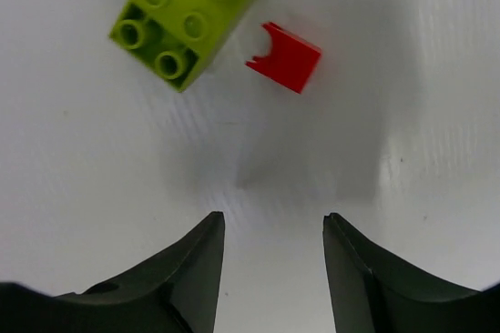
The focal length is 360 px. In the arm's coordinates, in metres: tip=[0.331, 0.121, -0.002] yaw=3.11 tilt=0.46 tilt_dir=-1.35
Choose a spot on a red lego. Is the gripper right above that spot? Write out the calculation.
Red lego: pixel (290, 63)
Spot straight below the gripper: (277, 202)
Gap right in the image ≈ 0.006 m
Gap up in the image ≈ 0.064 m
Image right, in the arm's axes = (cos(yaw), sin(yaw)) = (cos(3.11), sin(3.11)) = (-1.000, 0.032)
Image up, in the arm's axes = (-sin(yaw), cos(yaw)) = (-0.032, -1.000)
Move = gap right × image right + gap up × image up = 0.006 × (-1.000, 0.032) + 0.064 × (-0.032, -1.000) = (-0.008, -0.064) m
Target = tip + move = (0.331, 0.121) + (-0.008, -0.064) = (0.323, 0.057) m
Distance to move = √((-0.008)² + (-0.064)²) = 0.064 m
Lined up (within 0.02 m)? 0.064 ≥ 0.02, so no
